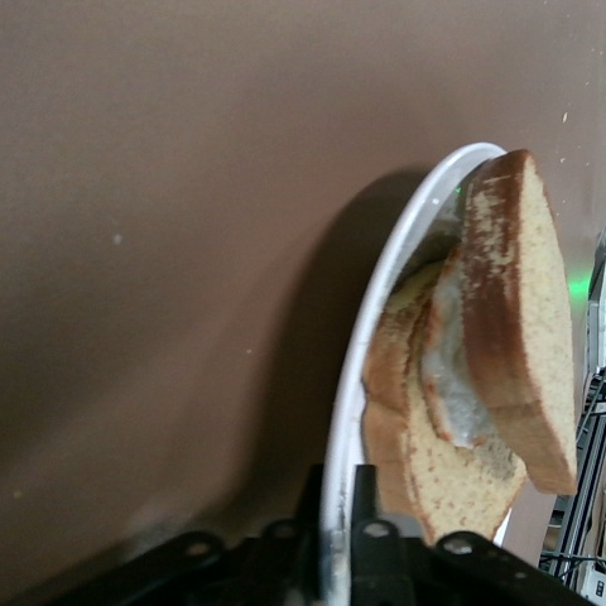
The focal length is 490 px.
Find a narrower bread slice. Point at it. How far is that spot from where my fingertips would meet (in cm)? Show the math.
Where the fingertips would meet: pixel (344, 493), depth ≈ 16.4 cm
Narrower bread slice: pixel (518, 341), depth ≈ 13.9 cm
Ahead = object depth - fingertip depth = 13.9 - 16.4 = -2.5 cm
Right of the fingertips ≈ 5.1 cm
Down from the fingertips ≈ -5.3 cm
Straight-line distance = sqrt(ahead^2 + right^2 + down^2) = sqrt((-2.5)^2 + 5.1^2 + (-5.3)^2) = 7.8 cm
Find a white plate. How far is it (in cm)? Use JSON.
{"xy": [426, 232], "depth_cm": 17.1}
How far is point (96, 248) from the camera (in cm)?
9.4
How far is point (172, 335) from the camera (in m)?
0.110
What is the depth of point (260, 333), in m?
0.134
